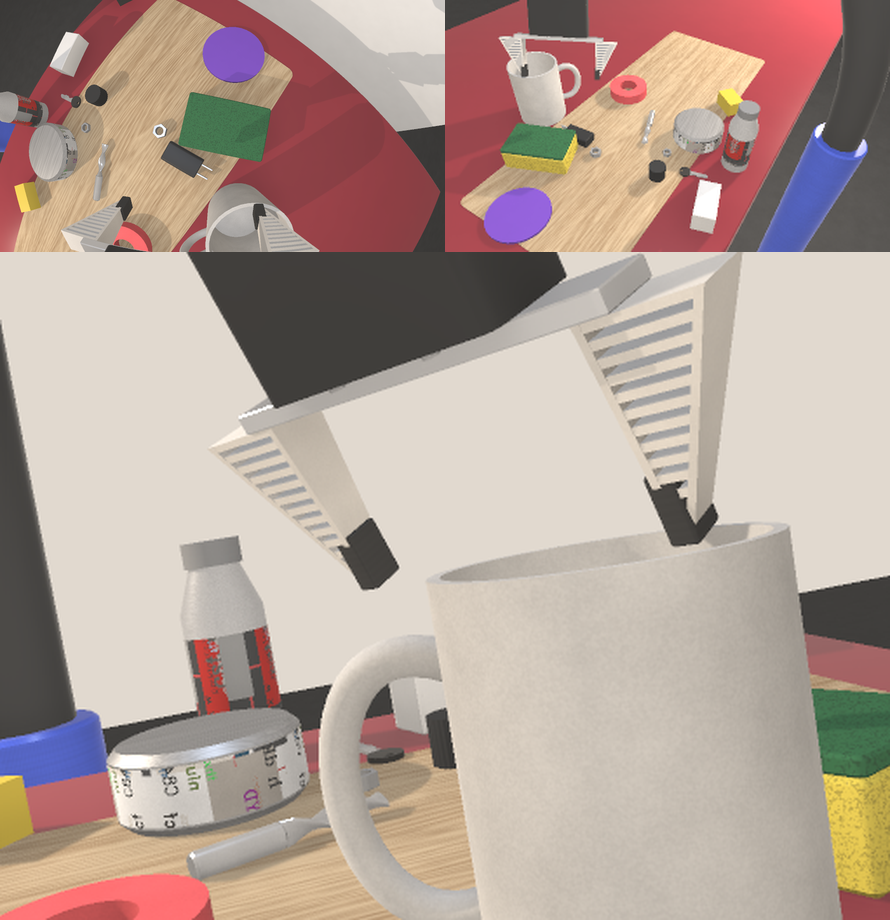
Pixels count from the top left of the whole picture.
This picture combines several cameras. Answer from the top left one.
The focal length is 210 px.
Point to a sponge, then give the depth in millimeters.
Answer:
[225,127], 234 millimeters

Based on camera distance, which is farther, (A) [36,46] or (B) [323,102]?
(A) [36,46]

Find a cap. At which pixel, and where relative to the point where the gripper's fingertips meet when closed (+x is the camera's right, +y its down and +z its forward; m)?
(96, 95), offset (-0.143, -0.107, 0.084)

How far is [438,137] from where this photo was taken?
3.392 ft

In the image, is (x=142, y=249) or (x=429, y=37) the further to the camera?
(x=429, y=37)

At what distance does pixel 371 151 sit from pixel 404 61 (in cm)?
28.5

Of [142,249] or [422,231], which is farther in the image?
[422,231]

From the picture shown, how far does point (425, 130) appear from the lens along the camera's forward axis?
1030 millimetres

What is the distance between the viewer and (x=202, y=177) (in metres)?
0.264

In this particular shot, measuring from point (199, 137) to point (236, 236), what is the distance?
142 mm

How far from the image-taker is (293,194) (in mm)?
268

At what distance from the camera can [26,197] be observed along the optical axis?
0.218 metres

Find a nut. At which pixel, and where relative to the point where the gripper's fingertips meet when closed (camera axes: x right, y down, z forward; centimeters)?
(156, 129), offset (-5.9, -6.3, 10.0)

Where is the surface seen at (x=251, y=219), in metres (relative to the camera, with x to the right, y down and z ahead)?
(0.038, 0.122, 0.257)

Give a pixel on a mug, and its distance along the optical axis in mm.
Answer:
[234,223], 255 mm

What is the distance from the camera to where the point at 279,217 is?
7.45 inches

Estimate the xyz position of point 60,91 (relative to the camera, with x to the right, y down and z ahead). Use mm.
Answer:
(-263, -56, 268)

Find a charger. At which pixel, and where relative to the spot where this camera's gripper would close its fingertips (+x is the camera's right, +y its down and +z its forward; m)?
(183, 160), offset (-0.021, -0.026, 0.087)

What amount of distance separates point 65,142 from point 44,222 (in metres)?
0.166

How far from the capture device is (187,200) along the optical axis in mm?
260

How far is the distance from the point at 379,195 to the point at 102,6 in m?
0.578

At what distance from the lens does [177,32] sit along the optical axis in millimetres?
285
